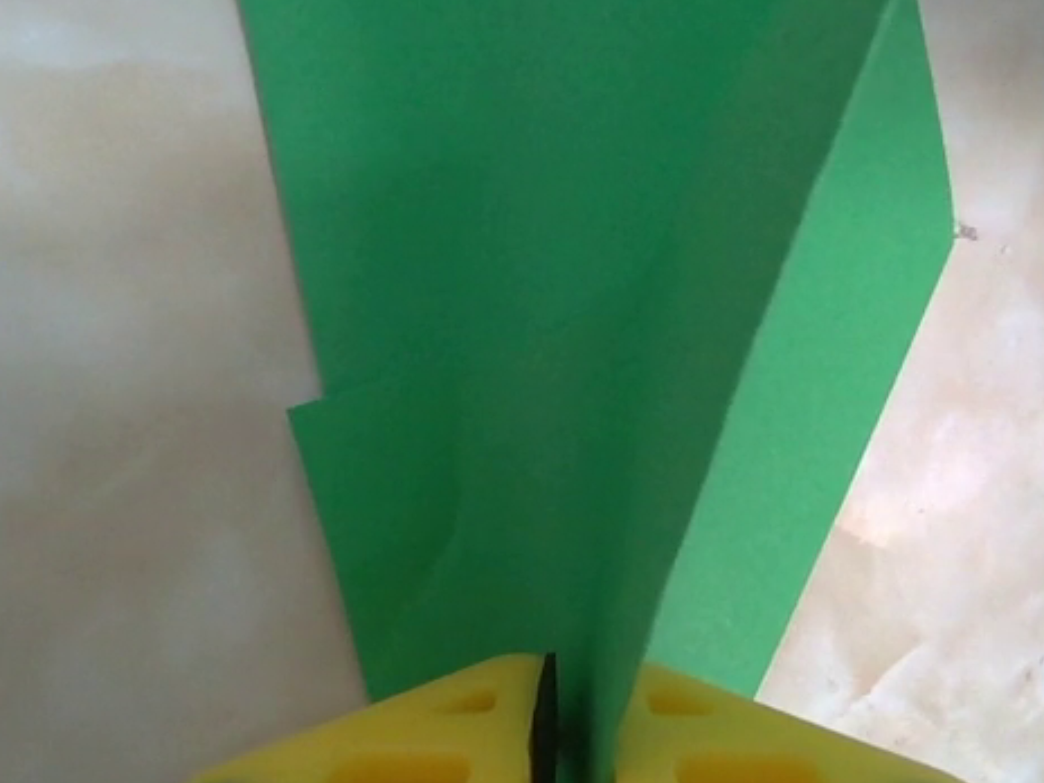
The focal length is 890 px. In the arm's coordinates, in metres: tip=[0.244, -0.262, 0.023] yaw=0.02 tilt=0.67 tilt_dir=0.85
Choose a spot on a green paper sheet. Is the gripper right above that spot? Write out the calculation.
Green paper sheet: pixel (565, 66)
Where the gripper would land: (575, 699)
Gap right in the image ≈ 0.002 m
Gap up in the image ≈ 0.071 m
Image right, in the arm's axes = (cos(yaw), sin(yaw)) = (cos(0.02), sin(0.02)) = (1.000, 0.020)
Image up, in the arm's axes = (-sin(yaw), cos(yaw)) = (-0.020, 1.000)
Move = gap right × image right + gap up × image up = 0.002 × (1.000, 0.020) + 0.071 × (-0.020, 1.000) = (0.001, 0.071) m
Goal = tip + move = (0.244, -0.262) + (0.001, 0.071) = (0.245, -0.191) m
Distance to move = √(0.001² + 0.071²) = 0.071 m
Lined up (within 0.02 m)? 0.071 ≥ 0.02, so no
